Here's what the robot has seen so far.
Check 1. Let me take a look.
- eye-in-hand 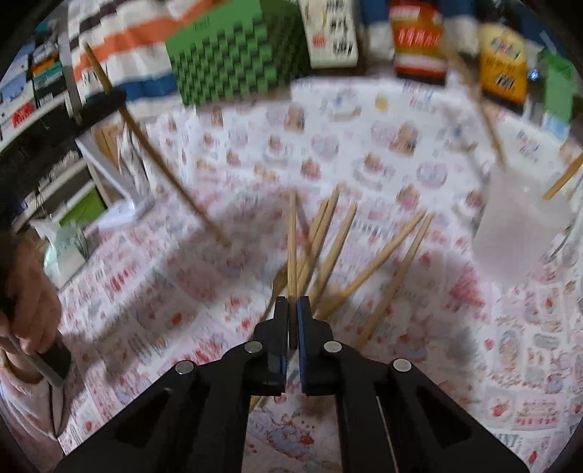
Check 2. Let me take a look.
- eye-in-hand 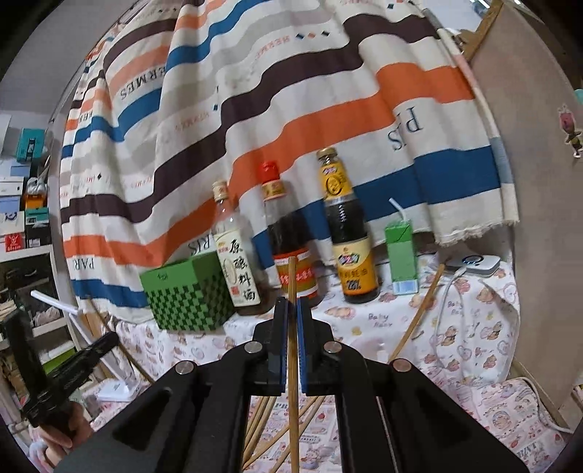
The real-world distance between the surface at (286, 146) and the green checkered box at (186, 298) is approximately 32.3 centimetres.
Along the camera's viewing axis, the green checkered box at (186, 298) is 36.5 centimetres out.
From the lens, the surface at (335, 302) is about 36.2 centimetres away.
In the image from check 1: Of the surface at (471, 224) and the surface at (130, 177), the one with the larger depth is the surface at (130, 177).
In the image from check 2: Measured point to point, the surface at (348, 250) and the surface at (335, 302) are 9.9 centimetres apart.
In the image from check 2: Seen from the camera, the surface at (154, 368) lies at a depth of 48.7 centimetres.
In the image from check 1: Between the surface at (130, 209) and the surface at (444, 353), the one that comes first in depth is the surface at (444, 353).
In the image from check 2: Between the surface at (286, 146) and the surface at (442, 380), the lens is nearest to the surface at (442, 380).
